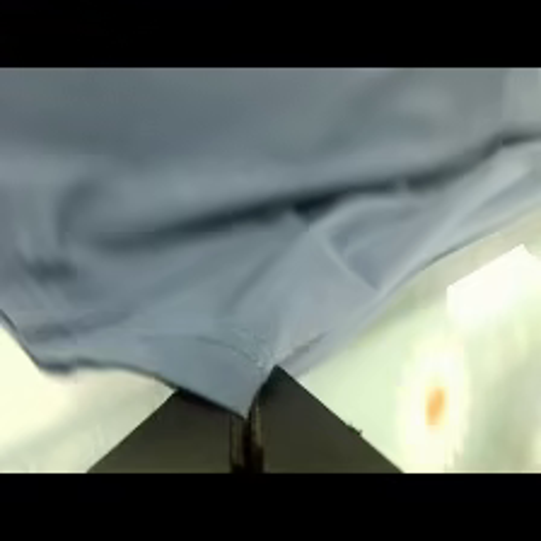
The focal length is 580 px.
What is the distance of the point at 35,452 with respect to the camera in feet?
0.866

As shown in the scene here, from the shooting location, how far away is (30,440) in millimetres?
262
